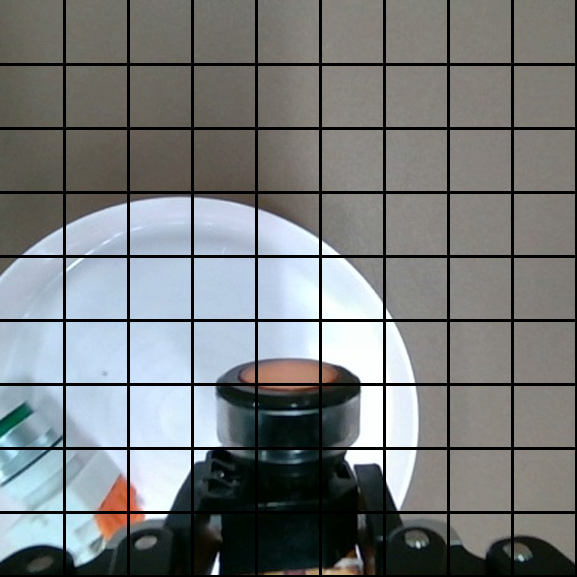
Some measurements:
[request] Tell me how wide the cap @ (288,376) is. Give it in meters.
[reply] 0.033 meters
